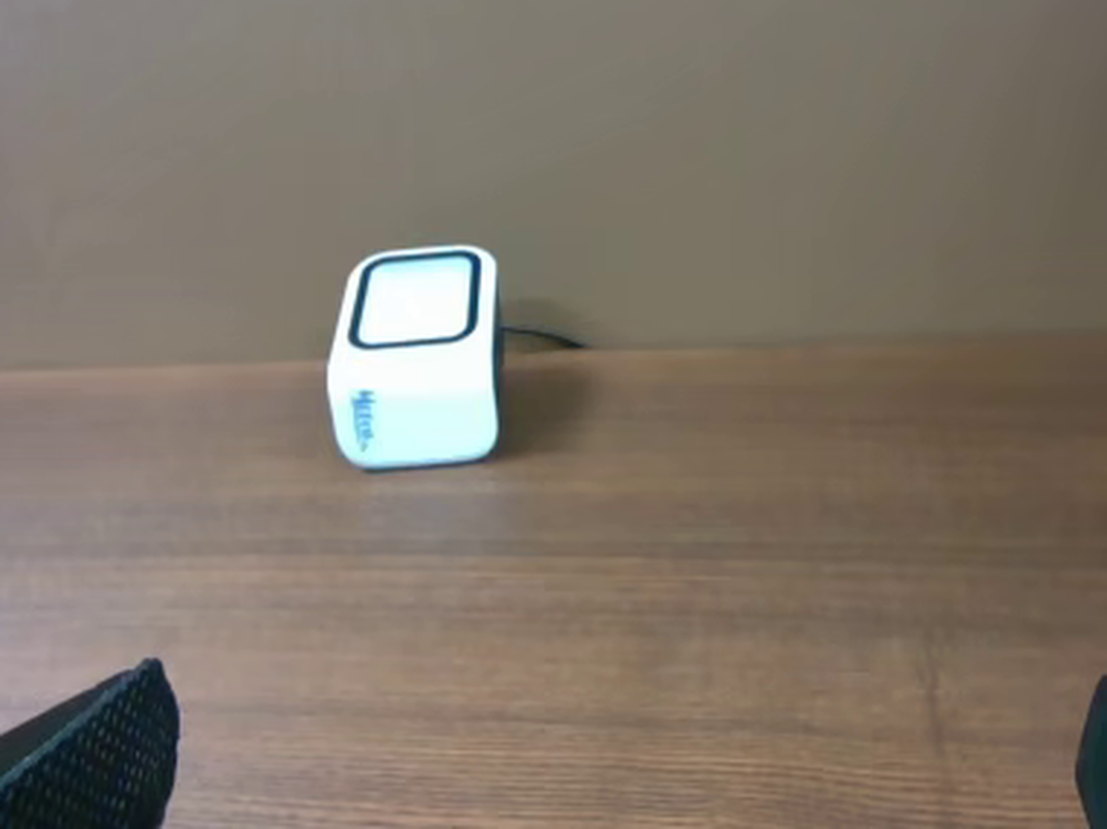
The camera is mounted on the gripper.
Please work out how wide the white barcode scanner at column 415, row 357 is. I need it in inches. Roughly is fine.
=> It's about 4 in across.
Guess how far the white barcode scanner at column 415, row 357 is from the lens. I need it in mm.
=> Around 504 mm.
